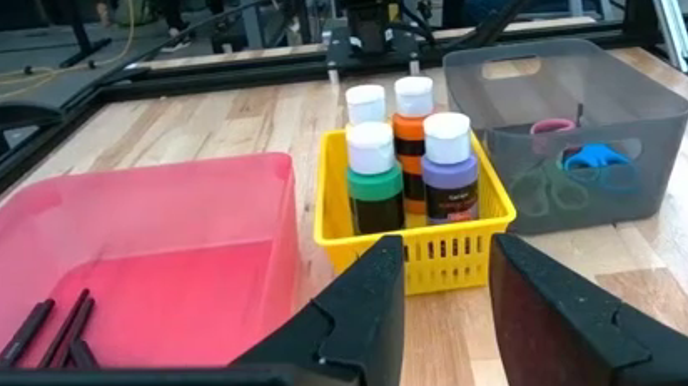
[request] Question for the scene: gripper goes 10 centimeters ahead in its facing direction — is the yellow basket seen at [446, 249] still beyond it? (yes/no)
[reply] yes
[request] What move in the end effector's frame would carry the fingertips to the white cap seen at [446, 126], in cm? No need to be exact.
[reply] Move 1 centimeter right, 3 centimeters down and 20 centimeters forward.
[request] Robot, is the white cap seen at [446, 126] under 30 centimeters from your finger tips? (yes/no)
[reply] yes
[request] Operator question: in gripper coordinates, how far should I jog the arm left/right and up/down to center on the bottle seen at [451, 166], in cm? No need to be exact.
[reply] To center the bottle seen at [451, 166] on the tool axis, the gripper moves 2 centimeters right and 5 centimeters down.
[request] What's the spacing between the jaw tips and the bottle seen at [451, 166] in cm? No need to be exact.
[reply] The gap is 21 centimeters.
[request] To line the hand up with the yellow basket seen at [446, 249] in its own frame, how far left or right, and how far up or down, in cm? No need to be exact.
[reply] Move 1 centimeter right and 10 centimeters down.
